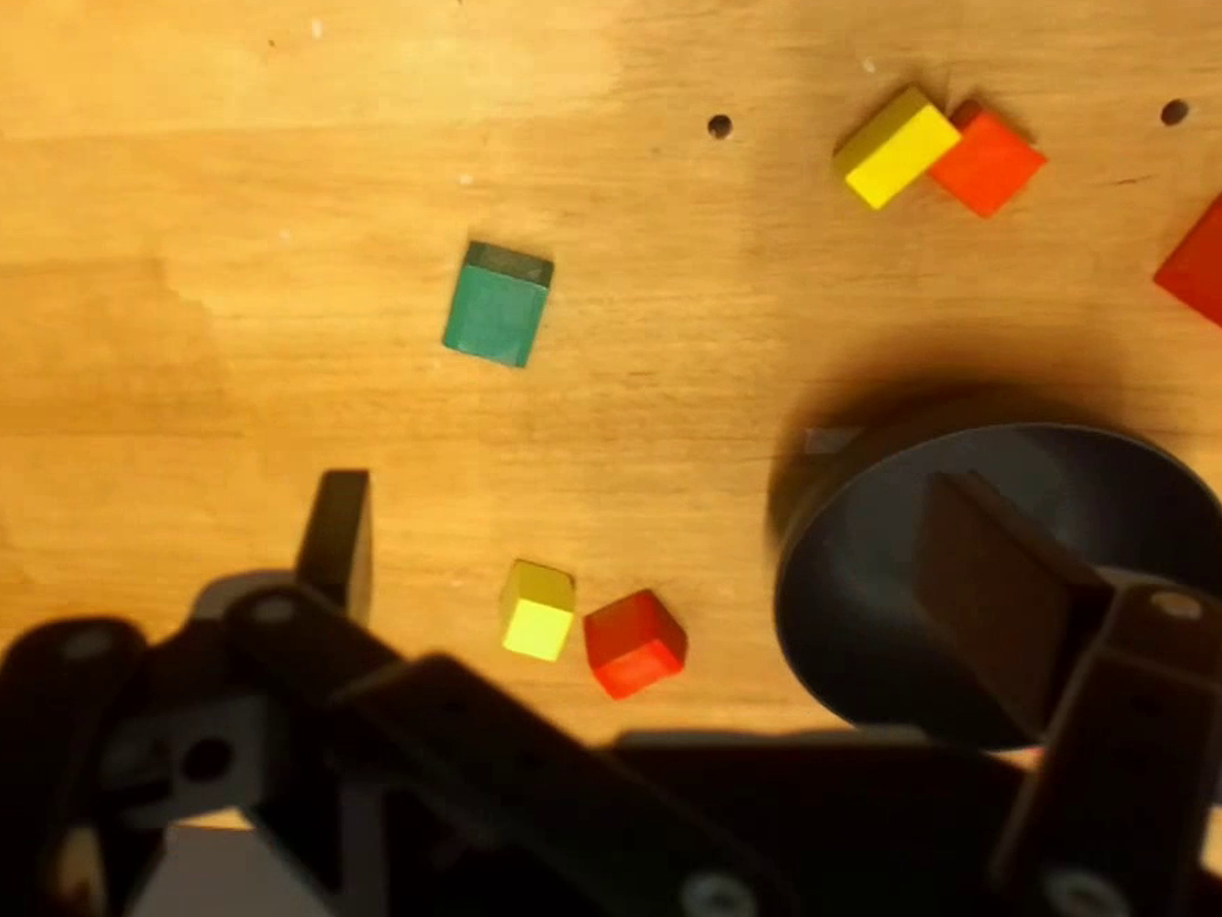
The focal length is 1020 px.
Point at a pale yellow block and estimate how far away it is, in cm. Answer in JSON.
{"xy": [537, 606], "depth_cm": 49.3}
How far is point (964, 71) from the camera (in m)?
0.370
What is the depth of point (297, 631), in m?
0.110
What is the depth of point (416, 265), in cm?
44.1
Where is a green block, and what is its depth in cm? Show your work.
Position in the image: (500, 305)
Edges: (483, 358), (512, 249)
Span in the image = sqrt((512 - 483)**2 + (358 - 249)**2) = 113 px
Actual span ~ 4.6 cm
Distance from the camera = focal length * actual span / span in the image = 1020 * 4.6 / 113 = 41.5 cm
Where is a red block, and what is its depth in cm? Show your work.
Position in the image: (634, 644)
Edges: (588, 665), (677, 622)
Span in the image = sqrt((677 - 588)**2 + (665 - 622)**2) = 99 px
Actual span ~ 4.9 cm
Distance from the camera = focal length * actual span / span in the image = 1020 * 4.9 / 99 = 50.5 cm
